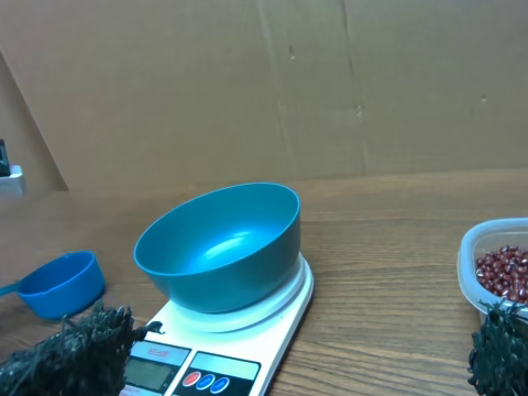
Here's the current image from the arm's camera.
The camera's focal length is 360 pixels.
left/right distance from the fingertips to the bowl at (216, 252)
left: 4.4 in
how far do my fingers have to go to hit the white scale at (216, 353), each way
left: 3.2 in, down: 7.1 in and forward: 6.0 in
Would lining up on the blue scoop at (62, 287) mean heading right? Answer yes or no.
no
